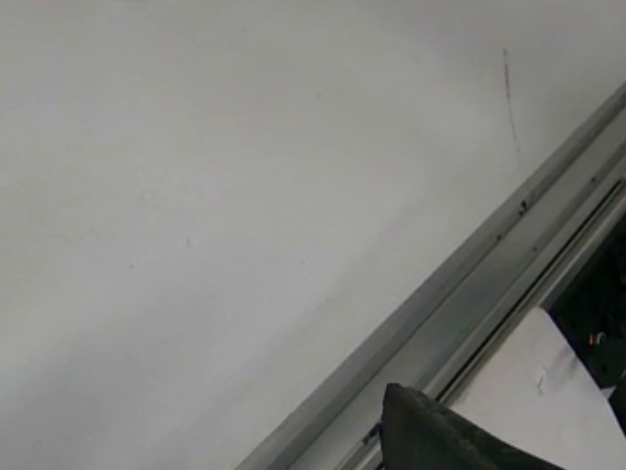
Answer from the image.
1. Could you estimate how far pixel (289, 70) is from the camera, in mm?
485
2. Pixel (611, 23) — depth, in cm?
71.2
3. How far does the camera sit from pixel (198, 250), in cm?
40.6
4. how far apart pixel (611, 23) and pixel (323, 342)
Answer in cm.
44.9
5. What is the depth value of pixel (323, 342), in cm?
43.3
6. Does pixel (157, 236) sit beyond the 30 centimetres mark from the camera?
Yes
